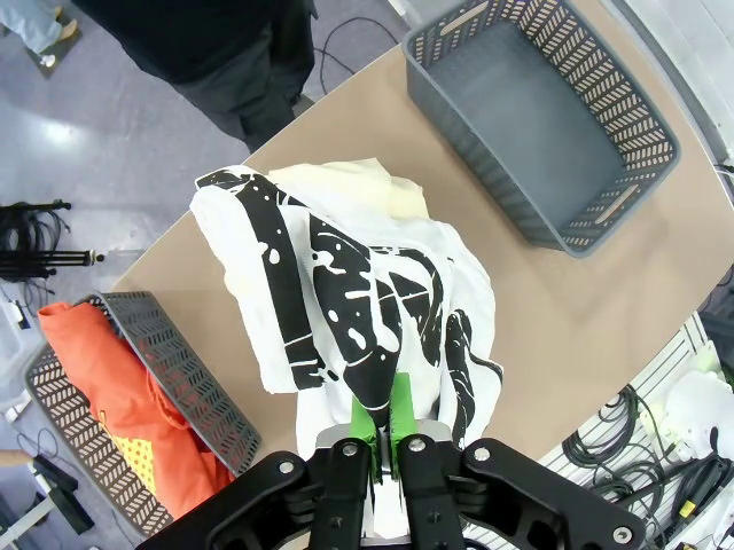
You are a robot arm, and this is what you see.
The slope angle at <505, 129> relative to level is 0°.
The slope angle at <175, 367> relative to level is 87°.
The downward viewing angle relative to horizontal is 86°.
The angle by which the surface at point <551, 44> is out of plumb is 0°.
